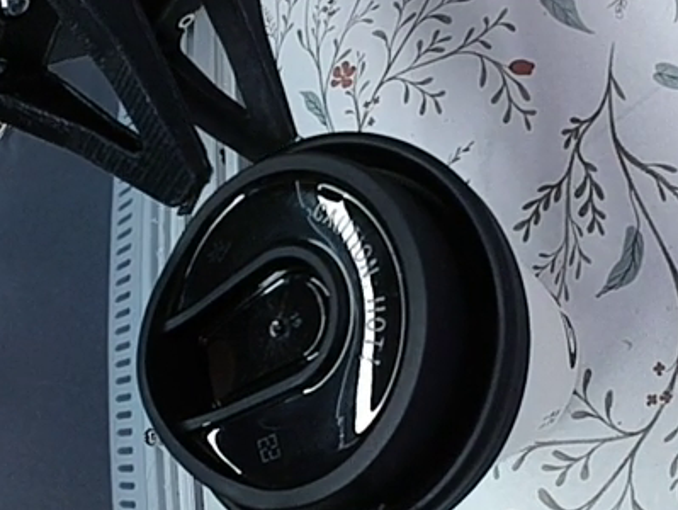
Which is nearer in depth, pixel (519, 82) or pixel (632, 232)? pixel (632, 232)
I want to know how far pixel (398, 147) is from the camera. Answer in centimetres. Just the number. 11.6
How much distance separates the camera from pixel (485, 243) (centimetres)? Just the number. 10.2
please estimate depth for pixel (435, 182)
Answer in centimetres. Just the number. 10.9
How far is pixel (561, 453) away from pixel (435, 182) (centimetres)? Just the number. 12.6
